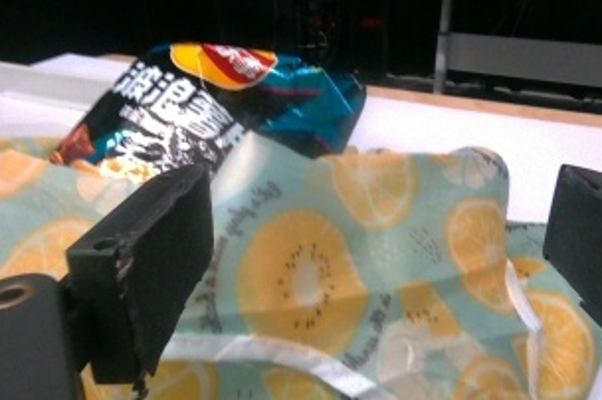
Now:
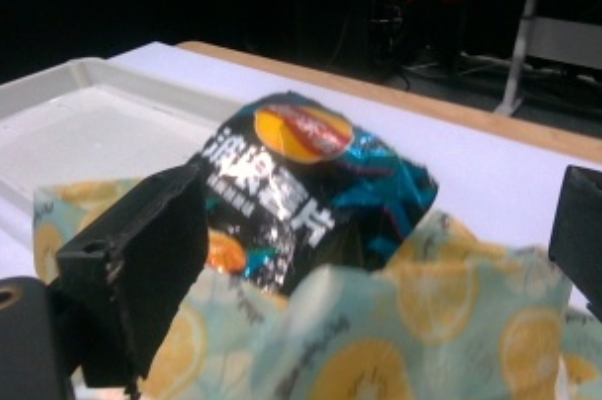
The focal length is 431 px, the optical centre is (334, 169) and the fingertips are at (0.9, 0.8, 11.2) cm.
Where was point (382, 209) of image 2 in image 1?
[314, 136]
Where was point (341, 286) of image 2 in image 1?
[268, 152]
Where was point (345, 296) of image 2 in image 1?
[273, 163]
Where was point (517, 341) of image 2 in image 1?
[462, 228]
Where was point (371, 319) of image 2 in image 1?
[304, 188]
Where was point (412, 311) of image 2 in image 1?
[351, 198]
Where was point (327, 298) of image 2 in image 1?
[253, 162]
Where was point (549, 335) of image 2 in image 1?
[492, 223]
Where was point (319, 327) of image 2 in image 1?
[246, 193]
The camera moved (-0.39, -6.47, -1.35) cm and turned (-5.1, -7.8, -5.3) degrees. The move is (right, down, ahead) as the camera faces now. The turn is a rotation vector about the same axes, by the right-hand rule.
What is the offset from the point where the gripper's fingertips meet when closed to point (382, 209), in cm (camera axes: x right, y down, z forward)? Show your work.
Same point in image 1: (314, 136)
Lens distortion: small
Corrected for the turn = (314, 136) rotated by (5.1, 7.8, 5.3) degrees = (378, 98)
Parallax in y = 98 - 209 = -111 px
Pixels from centre = 98 - 169 = -71 px
Depth = (focal length · move down - pixels from centre · move ahead) / parallax = (431 · (-6.47) - (-71) · (-1.35)) / (-111) = (-2788.57 - 95.85) / (-111) = -2884.42 / (-111) = 26.0 cm
Right of the camera = (x - centre x) · depth / focal length = (382 - 334) · 26.0 / 431 = 2.9 cm
Down from the camera = (y - centre y) · depth / focal length = (209 - 169) · 26.0 / 431 = 2.4 cm
Offset = (right, down, depth) - fingertips = (2.9, 2.4, 26.0) - (0.9, 0.8, 11.2) = (2.0, 1.6, 14.8) cm
If I closed now, would that point be between the fingertips? no
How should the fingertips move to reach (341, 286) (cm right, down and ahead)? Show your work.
Same point in image 1: (268, 152)
Lens distortion: small
Corrected for the turn = (268, 152) rotated by (5.1, 7.8, 5.3) degrees = (330, 110)
Parallax in y = 110 - 286 = -176 px
Pixels from centre = 110 - 169 = -59 px
Depth = (focal length · move down - pixels from centre · move ahead) / parallax = (431 · (-6.47) - (-59) · (-1.35)) / (-176) = (-2788.57 - 79.65) / (-176) = -2868.22 / (-176) = 16.3 cm
Right of the camera = (x - centre x) · depth / focal length = (341 - 334) · 16.3 / 431 = 0.3 cm
Down from the camera = (y - centre y) · depth / focal length = (286 - 169) · 16.3 / 431 = 4.4 cm
Offset = (right, down, depth) - fingertips = (0.3, 4.4, 16.3) - (0.9, 0.8, 11.2) = (-0.6, 3.6, 5.1) cm
If I closed now, would that point be between the fingertips? no
